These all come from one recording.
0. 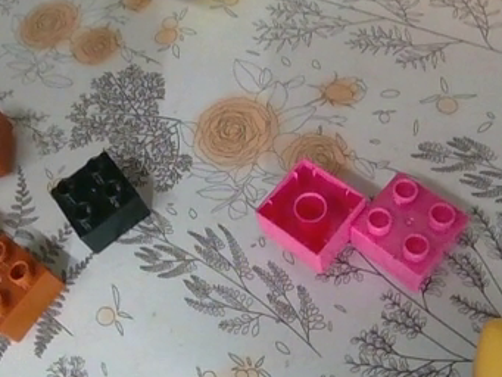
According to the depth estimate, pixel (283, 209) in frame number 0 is 23.4 cm from the camera.
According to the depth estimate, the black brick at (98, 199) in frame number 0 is 25.1 cm from the camera.
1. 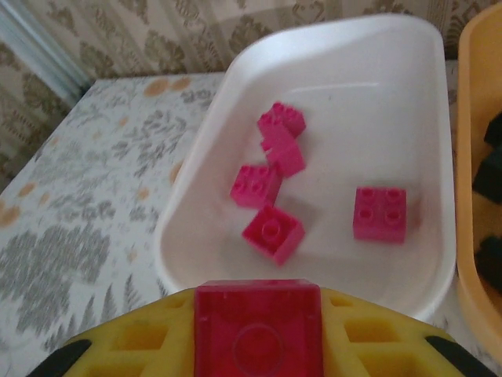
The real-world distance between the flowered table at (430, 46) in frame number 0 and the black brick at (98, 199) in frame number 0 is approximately 17.6 cm.
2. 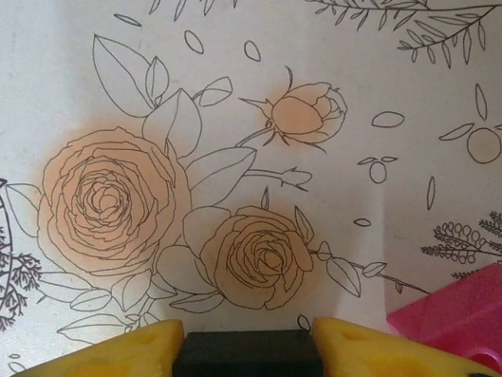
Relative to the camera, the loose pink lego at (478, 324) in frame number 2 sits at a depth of 7.5 cm.
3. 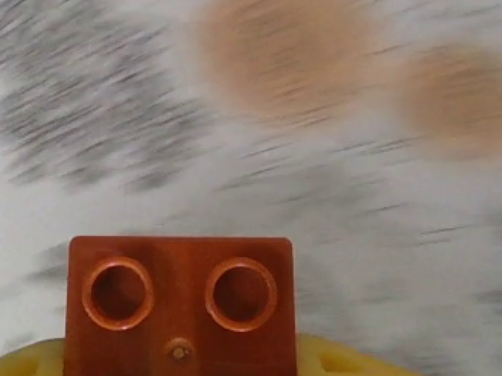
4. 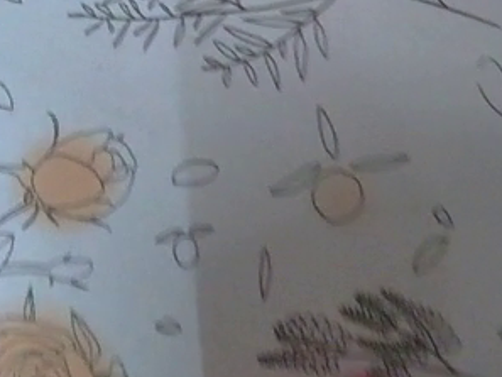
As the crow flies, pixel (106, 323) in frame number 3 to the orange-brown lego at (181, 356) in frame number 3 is 1.1 cm.
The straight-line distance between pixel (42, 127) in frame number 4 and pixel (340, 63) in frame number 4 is 5.6 cm.
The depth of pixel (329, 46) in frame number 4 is 11.9 cm.
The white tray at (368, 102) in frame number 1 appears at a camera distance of 27.5 cm.
